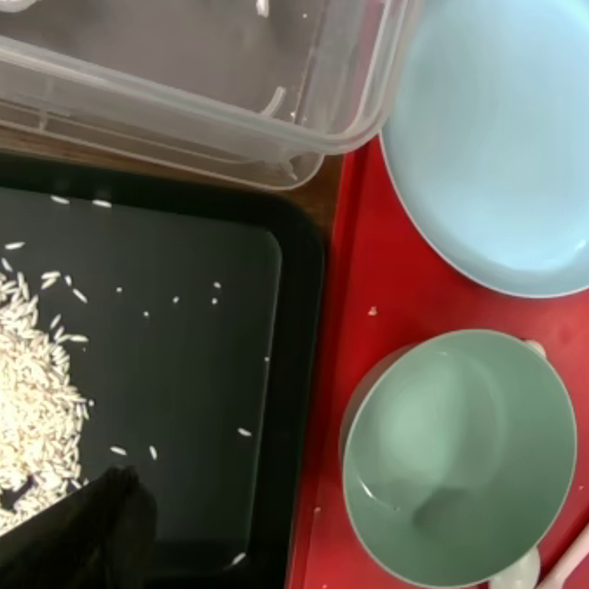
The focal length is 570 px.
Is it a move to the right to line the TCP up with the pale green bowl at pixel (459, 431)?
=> Yes
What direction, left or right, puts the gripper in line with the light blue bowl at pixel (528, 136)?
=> right
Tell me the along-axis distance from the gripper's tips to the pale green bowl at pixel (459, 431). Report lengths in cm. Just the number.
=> 17.0
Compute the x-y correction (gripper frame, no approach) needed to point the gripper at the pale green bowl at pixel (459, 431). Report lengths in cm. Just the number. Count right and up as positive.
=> (4.4, -12.7)
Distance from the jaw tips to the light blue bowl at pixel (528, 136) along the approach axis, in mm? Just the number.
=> 244
